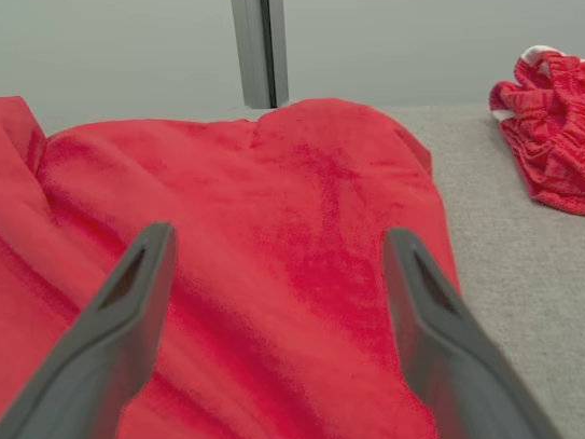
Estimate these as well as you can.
Question: what is distance of pixel <513, 151> to the camera
Answer: about 33.0 cm

Question: From the camera's point of view, how much farther is pixel <296, 153> than pixel <303, 416>?
Answer: about 12.9 cm

Question: Compare the depth of pixel <405, 164> and pixel <289, 181>; which is closer to the camera?
Answer: pixel <405, 164>

Question: What distance separates pixel <475, 3> from the camera?
Answer: about 63.7 cm

Question: Measure how far pixel <303, 416> and pixel <405, 164> are from each other.
Answer: about 12.9 cm

Question: How far is pixel <366, 83> from where the picture was taken?
Answer: about 71.1 cm

